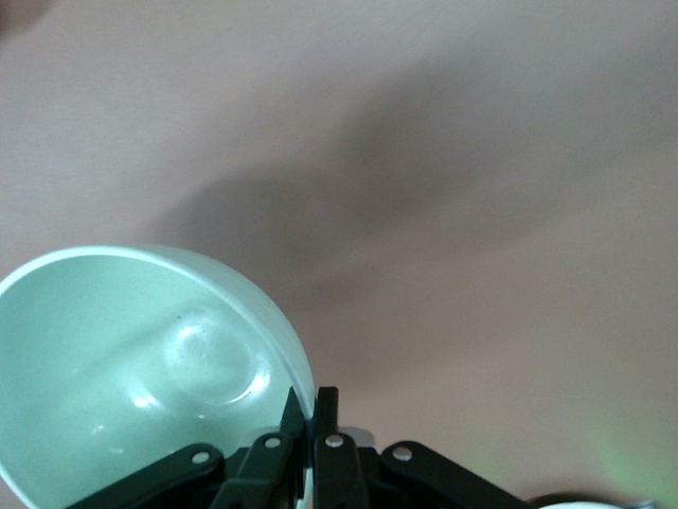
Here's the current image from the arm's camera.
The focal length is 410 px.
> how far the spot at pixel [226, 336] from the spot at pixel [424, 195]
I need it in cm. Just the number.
16.0
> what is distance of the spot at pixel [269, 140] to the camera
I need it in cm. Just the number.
27.1
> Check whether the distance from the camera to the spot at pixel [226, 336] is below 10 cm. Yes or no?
No.
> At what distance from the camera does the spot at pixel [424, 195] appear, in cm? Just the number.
28.1
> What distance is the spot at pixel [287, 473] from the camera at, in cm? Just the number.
10.9
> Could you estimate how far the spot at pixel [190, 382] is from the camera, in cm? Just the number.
20.8
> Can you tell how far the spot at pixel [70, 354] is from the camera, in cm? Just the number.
17.3
